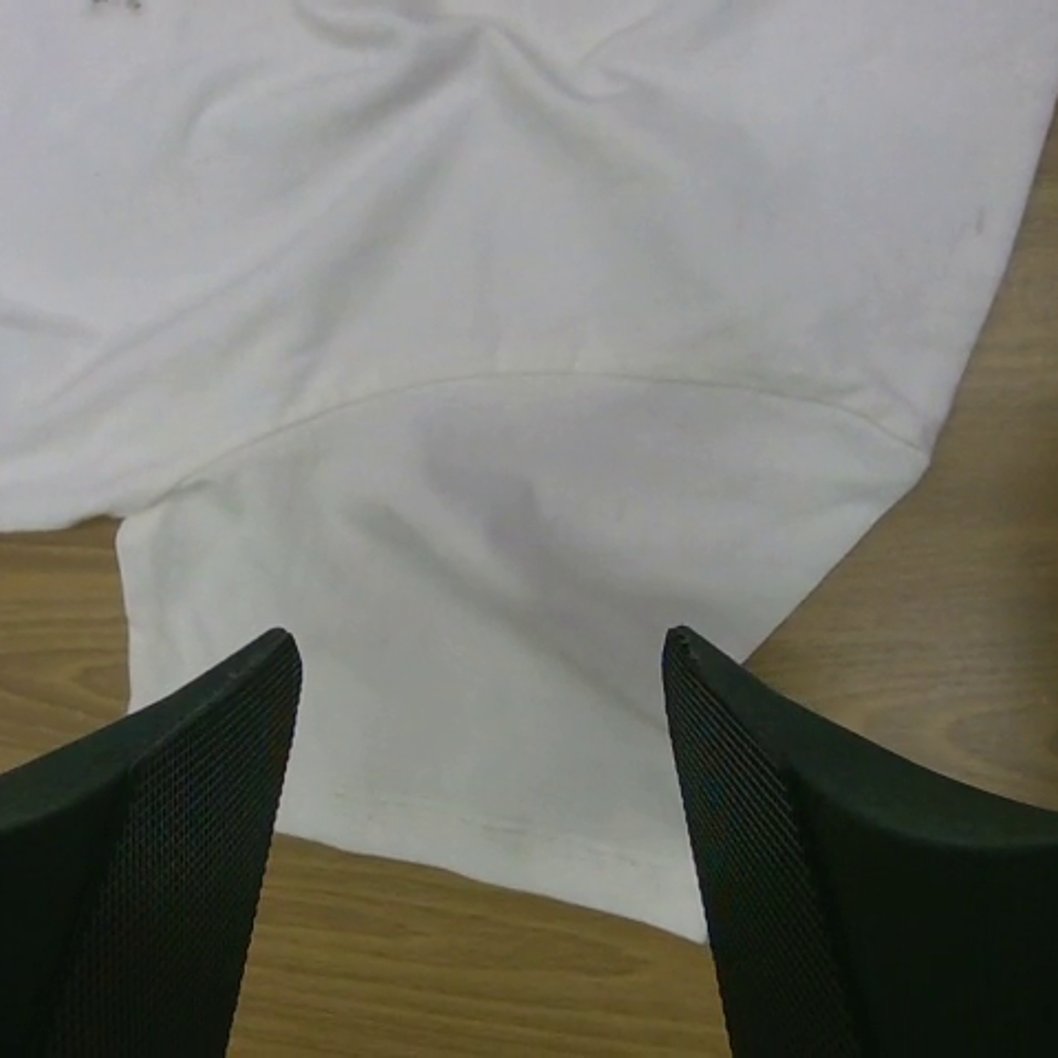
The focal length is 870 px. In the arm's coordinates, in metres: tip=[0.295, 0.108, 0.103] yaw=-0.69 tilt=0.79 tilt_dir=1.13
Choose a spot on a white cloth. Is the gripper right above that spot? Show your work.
White cloth: pixel (488, 340)
Where the gripper would land: (567, 570)
Gap right in the image ≈ -0.021 m
Gap up in the image ≈ 0.062 m
Image right, in the arm's axes = (cos(yaw), sin(yaw)) = (cos(-0.69), sin(-0.69)) = (0.771, -0.637)
Image up, in the arm's axes = (-sin(yaw), cos(yaw)) = (0.637, 0.771)
Move = gap right · image right + gap up · image up = -0.021 · (0.771, -0.637) + 0.062 · (0.637, 0.771) = (0.023, 0.061) m
Goal = tip + move = (0.295, 0.108) + (0.023, 0.061) = (0.318, 0.169) m
Length of the move = √(0.023² + 0.061²) = 0.065 m
Lined up (within 0.02 m)? 0.065 ≥ 0.02, so no
